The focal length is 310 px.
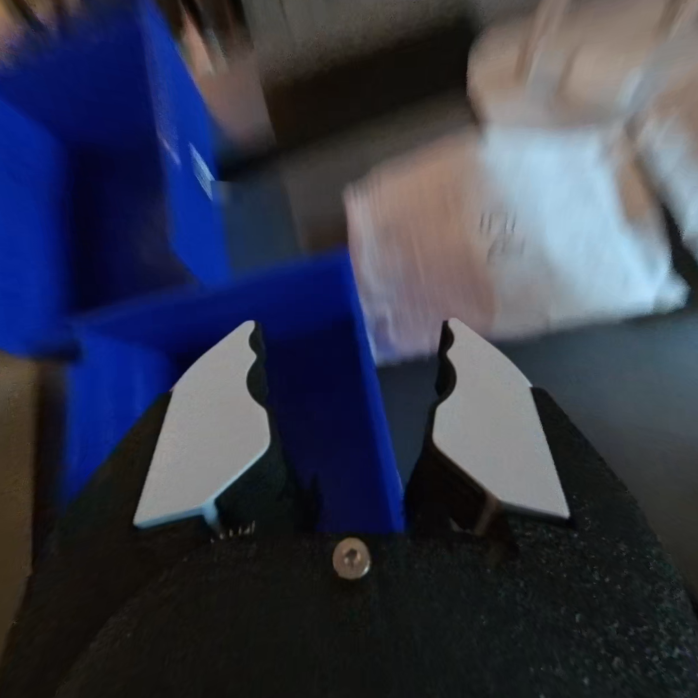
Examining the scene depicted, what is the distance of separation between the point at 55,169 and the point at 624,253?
59.8cm

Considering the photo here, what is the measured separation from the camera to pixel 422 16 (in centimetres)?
35.9

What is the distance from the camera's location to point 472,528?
0.221 feet

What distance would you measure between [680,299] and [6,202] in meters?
0.625

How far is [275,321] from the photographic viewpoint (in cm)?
27.8

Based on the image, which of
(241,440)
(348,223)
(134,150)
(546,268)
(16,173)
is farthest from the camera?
(134,150)

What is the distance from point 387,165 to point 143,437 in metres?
0.346

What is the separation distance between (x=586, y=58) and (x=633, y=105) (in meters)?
0.067

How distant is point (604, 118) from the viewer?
0.952 ft

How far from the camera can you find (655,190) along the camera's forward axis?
0.840 ft

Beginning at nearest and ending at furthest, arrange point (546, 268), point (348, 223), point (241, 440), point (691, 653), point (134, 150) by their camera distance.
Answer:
point (691, 653)
point (241, 440)
point (546, 268)
point (348, 223)
point (134, 150)

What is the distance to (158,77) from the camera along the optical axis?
269 mm

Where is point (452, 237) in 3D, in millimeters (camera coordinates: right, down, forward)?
(85, -91, 254)

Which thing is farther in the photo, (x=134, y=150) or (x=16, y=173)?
(x=134, y=150)

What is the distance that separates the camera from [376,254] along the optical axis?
0.284 m

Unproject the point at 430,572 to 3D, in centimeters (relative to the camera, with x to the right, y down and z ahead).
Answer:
(1.3, 3.4, 4.8)

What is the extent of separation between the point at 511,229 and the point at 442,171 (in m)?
0.075

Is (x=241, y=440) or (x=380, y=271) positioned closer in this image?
(x=241, y=440)

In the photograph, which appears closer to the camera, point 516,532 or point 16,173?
point 516,532

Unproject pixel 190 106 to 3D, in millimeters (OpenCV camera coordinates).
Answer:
(-163, -250, 319)

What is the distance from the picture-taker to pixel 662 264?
248 mm

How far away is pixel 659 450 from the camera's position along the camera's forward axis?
0.780ft

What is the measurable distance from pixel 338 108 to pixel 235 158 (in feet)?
0.440
